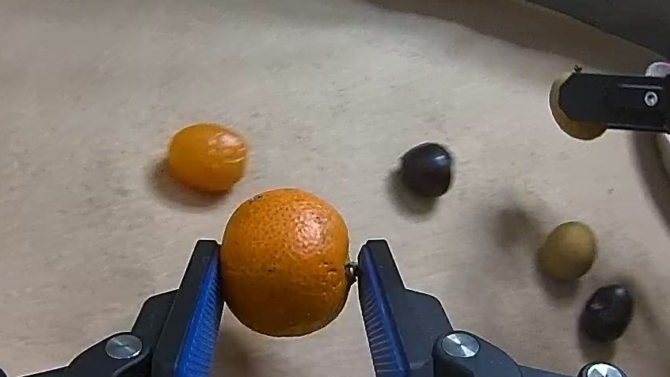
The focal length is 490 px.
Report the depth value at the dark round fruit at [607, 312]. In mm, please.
Roughly 157 millimetres from the viewpoint.
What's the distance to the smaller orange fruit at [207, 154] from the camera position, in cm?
16.2 centimetres or so.
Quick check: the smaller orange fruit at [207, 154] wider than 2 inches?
No
